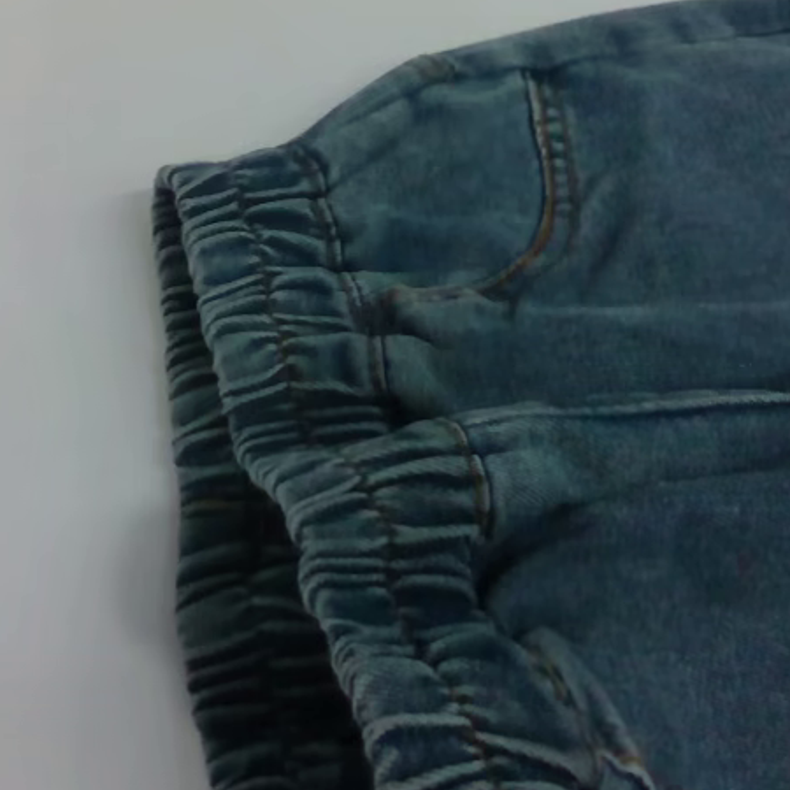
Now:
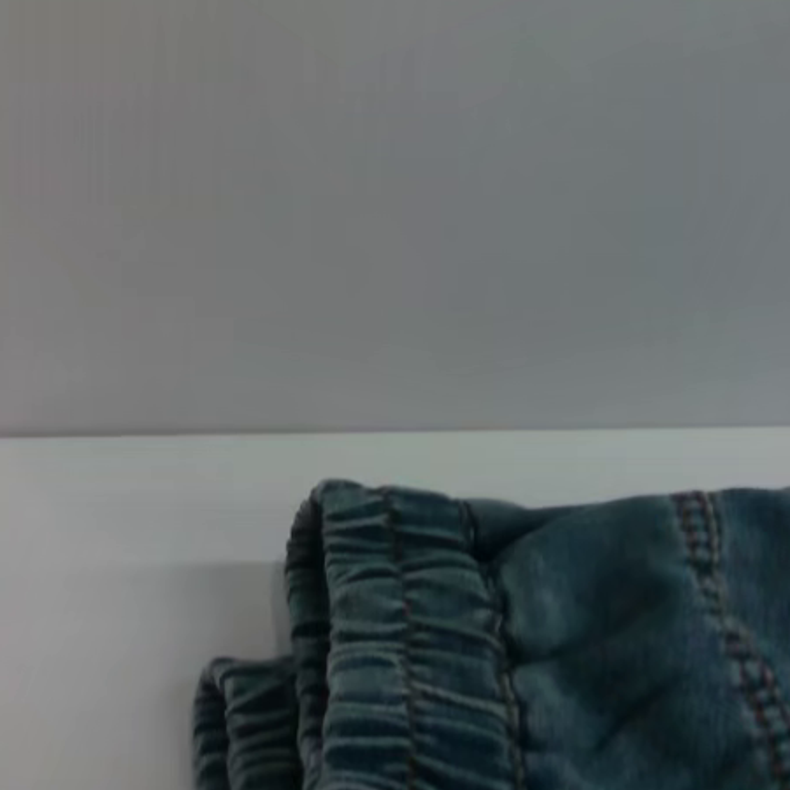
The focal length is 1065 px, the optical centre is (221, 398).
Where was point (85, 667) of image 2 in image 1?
[50, 169]
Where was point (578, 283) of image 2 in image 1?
out of view
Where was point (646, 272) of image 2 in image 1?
out of view
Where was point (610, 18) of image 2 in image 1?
out of view
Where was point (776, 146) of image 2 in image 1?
out of view
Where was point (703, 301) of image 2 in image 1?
out of view
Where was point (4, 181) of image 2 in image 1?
out of view
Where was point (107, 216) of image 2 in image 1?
out of view
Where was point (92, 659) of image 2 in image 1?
[56, 161]
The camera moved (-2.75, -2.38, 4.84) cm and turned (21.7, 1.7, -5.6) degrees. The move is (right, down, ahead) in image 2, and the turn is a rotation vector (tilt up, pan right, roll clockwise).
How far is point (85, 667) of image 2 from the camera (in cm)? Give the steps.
In image 1: (50, 169)
Lens distortion: small
Without the rotation = (50, 169) rotated by (-21.7, -1.7, 5.6) degrees = (23, 560)
Parallax in y = 560 - 667 = -107 px
Pixels from centre = 560 - 398 = 162 px
Depth = (focal length * move down - pixels from centre * move ahead) / parallax = (1065 * (-2.38) - 162 * 4.84) / (-107) = (-2534.7 - 784.08) / (-107) = -3318.78 / (-107) = 31.0 cm
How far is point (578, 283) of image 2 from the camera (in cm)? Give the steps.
In image 1: out of view, so can't triangulate
Estimated depth ≈ 36.9 cm
